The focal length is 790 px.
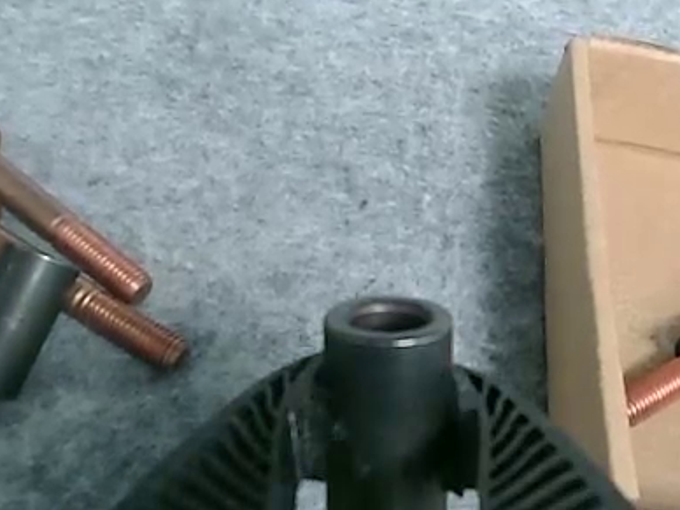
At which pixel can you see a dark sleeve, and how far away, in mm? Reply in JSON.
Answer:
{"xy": [384, 449], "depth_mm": 113}

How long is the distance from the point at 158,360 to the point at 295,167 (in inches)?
3.05

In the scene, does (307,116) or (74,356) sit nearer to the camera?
(74,356)

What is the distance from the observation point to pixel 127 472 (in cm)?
18.7

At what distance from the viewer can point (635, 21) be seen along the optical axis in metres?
0.321

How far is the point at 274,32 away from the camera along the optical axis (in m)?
0.285

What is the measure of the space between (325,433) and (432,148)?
0.524 feet

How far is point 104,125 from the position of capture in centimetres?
24.8

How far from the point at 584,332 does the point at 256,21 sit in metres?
0.169

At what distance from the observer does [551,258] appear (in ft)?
0.746

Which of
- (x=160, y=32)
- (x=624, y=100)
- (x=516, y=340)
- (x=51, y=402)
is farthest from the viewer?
(x=160, y=32)

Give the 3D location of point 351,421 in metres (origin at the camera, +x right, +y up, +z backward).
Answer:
(0.002, -0.024, -0.114)

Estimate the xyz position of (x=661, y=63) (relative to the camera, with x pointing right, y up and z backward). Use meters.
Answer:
(0.103, 0.061, -0.243)

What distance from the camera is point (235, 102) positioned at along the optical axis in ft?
0.857

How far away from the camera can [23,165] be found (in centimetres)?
23.6

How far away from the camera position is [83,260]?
212 mm

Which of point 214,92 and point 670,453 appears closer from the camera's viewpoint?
point 670,453

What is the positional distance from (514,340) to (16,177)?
141mm
